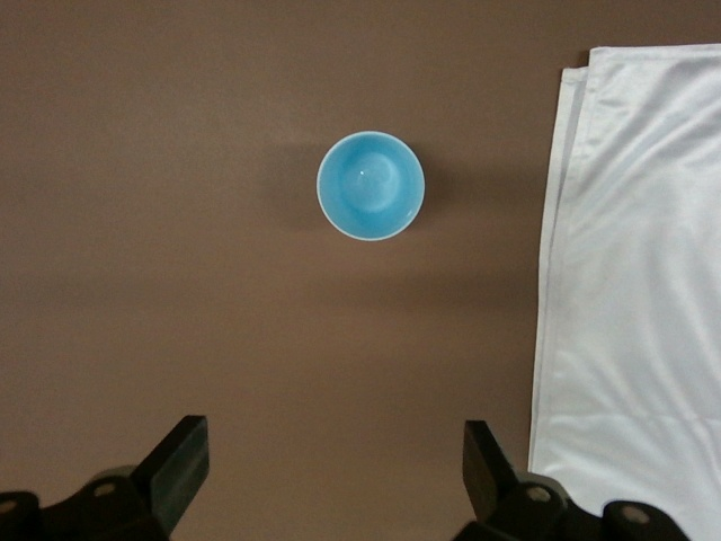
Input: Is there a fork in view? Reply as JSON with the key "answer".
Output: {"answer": "no"}
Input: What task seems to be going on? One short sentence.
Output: The gripper seems to be getting ready to pick up a small blue bowl or cup.
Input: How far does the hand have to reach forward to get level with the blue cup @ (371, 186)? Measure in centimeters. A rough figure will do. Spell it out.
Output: Twenty-three centimetres
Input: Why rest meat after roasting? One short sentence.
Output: Resting helps the meat keep its juices when it is cut.
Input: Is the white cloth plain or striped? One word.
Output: Plain
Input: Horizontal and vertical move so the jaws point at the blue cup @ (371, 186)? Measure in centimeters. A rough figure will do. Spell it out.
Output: Two centimetres right / twelve centimetres up
